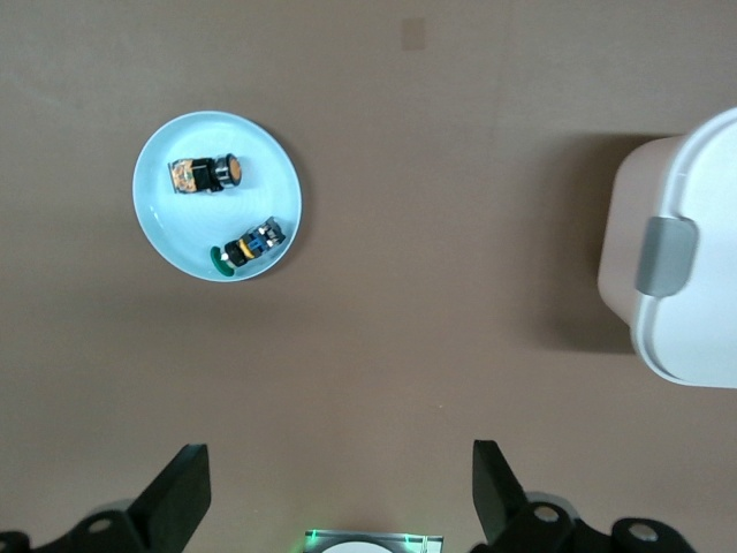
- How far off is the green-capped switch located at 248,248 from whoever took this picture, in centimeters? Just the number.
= 47.6
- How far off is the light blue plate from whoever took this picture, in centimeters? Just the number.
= 48.9
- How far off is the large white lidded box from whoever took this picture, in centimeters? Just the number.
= 35.5
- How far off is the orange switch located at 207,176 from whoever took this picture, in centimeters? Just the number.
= 46.5
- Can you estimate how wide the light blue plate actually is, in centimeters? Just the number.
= 18.4
